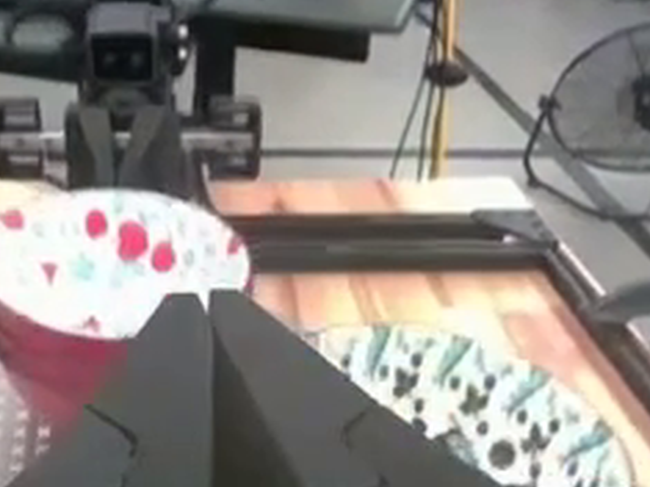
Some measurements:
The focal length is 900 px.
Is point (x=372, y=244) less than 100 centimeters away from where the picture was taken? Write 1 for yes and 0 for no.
1
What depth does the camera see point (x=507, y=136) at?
roughly 325 centimeters
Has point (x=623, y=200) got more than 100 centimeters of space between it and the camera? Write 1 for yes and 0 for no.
1
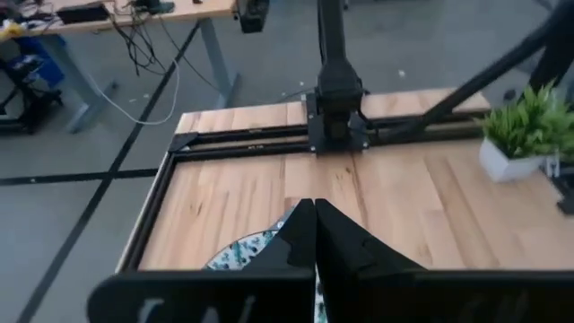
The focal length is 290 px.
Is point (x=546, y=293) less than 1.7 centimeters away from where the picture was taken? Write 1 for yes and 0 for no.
0
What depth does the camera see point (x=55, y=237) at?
roughly 165 centimeters
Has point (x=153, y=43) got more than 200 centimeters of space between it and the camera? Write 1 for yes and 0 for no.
1
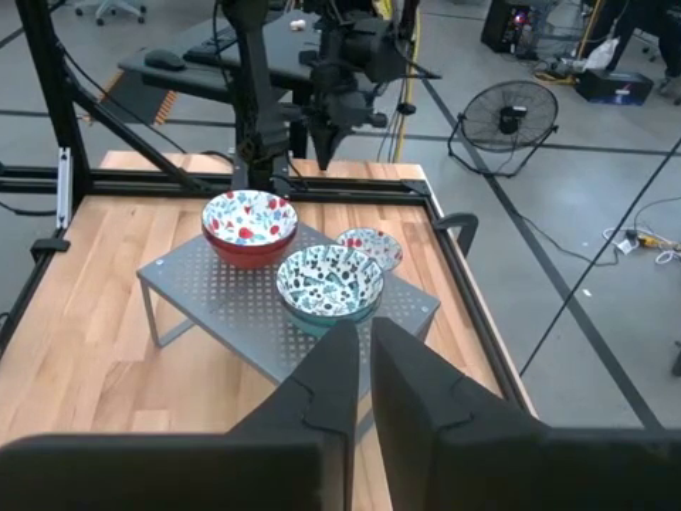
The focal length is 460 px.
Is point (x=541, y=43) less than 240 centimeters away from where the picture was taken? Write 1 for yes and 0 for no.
0
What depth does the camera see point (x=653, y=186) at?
roughly 305 centimeters
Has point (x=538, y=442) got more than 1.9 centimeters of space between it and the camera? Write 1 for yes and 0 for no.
1
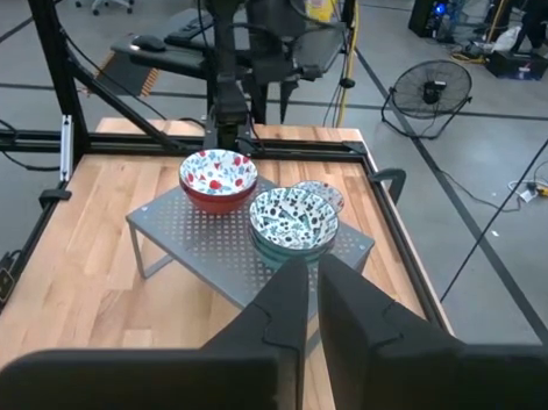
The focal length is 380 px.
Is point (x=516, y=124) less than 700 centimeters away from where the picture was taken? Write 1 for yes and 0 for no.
1
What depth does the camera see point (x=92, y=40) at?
roughly 345 centimeters
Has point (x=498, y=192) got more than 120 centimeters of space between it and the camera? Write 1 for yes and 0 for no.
1
